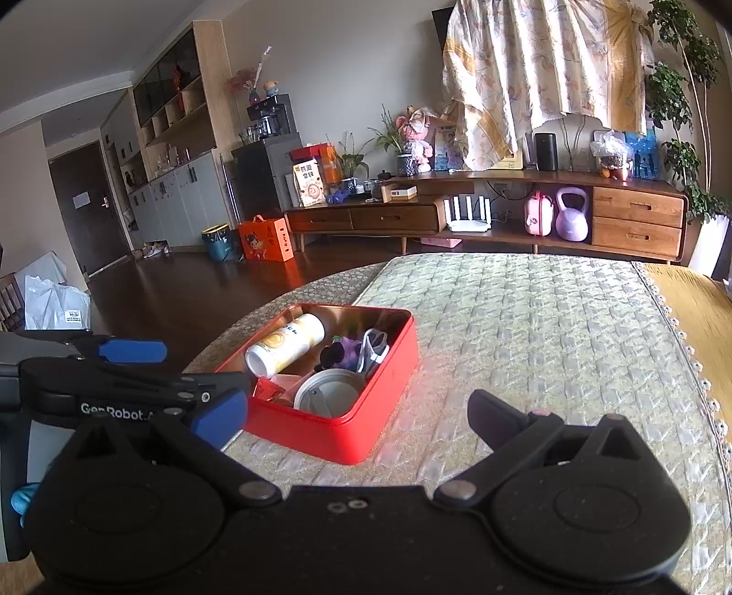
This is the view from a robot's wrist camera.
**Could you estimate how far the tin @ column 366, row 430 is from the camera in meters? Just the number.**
0.29

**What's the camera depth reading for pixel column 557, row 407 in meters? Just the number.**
0.29

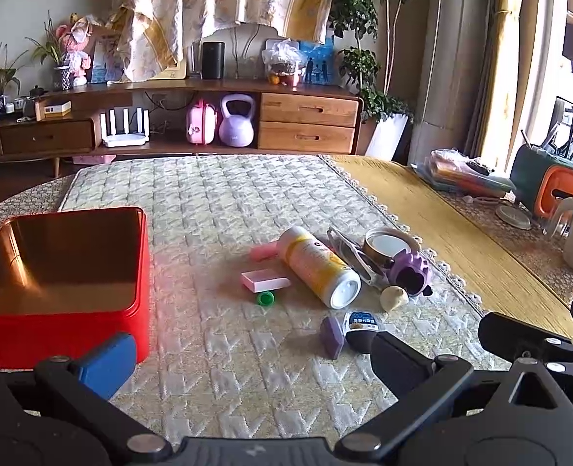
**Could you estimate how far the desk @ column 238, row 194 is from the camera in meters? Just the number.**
0.60

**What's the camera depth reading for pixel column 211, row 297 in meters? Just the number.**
0.38

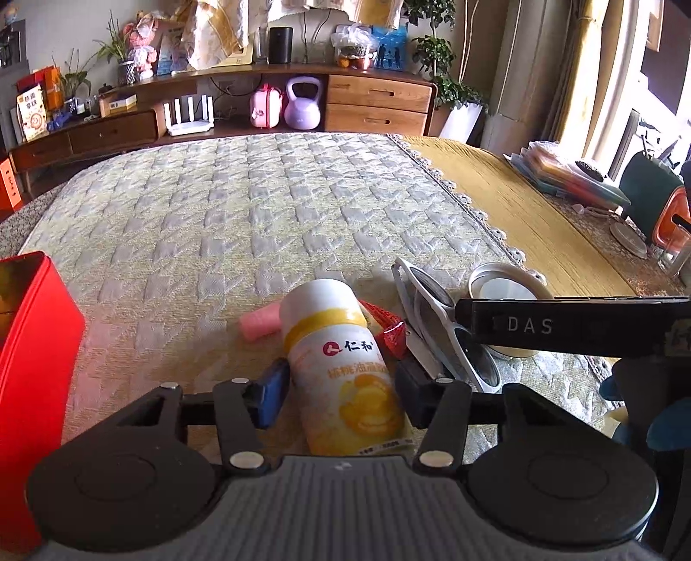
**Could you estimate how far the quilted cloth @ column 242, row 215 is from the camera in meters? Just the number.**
0.29

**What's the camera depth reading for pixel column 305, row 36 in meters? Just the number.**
1.33

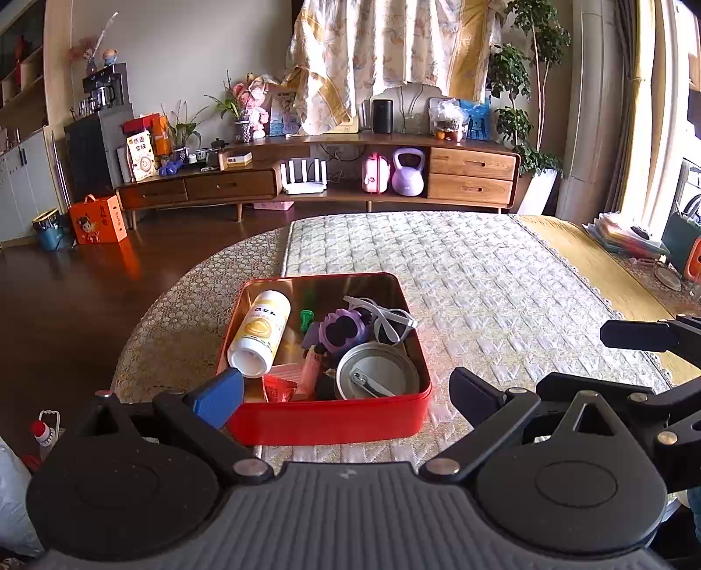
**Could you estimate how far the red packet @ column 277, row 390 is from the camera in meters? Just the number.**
0.29

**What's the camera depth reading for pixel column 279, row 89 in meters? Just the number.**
1.66

